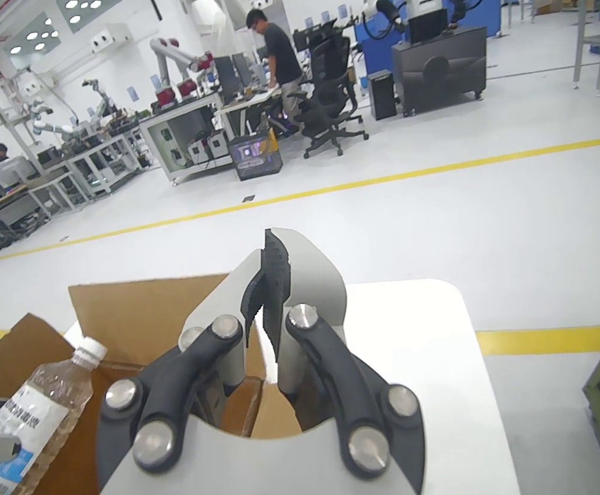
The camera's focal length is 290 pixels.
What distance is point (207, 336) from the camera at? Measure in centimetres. Looks like 8.0 centimetres.
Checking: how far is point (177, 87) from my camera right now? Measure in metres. That's 3.573 metres.
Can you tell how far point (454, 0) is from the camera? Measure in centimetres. It's 273.7 centimetres away.
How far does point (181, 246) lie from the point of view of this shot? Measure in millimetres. Approximately 2277 millimetres.
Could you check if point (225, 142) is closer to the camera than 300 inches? Yes
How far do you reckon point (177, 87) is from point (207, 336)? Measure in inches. Looks like 172.9 inches.
